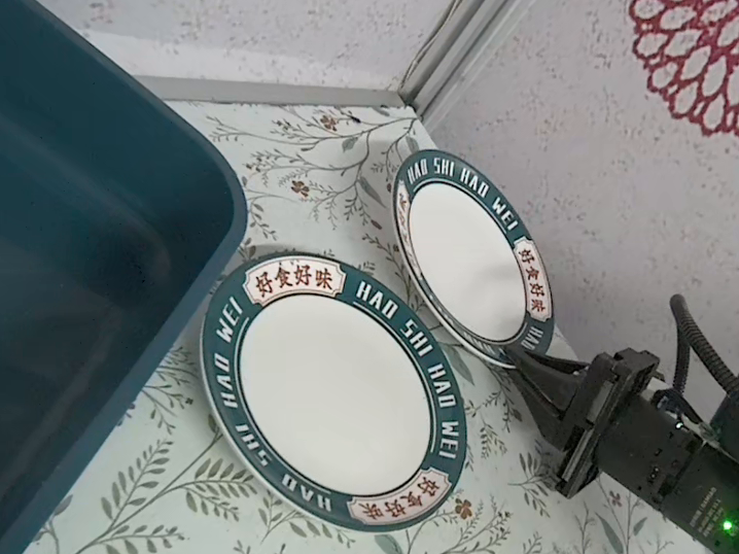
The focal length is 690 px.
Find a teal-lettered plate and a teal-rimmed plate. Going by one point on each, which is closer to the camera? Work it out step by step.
Teal-lettered plate: at (327, 373), depth ~ 43.5 cm
Teal-rimmed plate: at (465, 240), depth ~ 60.9 cm
Compare the depths: 43.5 < 60.9
Answer: teal-lettered plate
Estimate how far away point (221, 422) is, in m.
0.350
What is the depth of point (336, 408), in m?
0.426
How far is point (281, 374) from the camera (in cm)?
41.1
